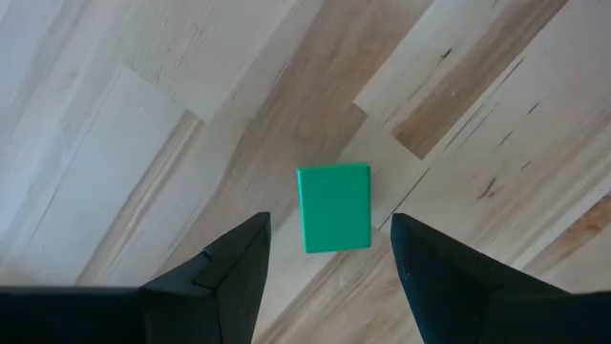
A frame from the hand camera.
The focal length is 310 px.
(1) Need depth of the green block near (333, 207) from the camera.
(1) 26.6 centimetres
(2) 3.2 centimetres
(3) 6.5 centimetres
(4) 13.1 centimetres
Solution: (4) 13.1 centimetres
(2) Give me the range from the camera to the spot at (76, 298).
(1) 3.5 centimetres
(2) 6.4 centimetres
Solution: (1) 3.5 centimetres
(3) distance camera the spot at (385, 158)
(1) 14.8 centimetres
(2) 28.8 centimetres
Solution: (1) 14.8 centimetres
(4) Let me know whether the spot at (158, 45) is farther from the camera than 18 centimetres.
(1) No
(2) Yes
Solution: (1) No
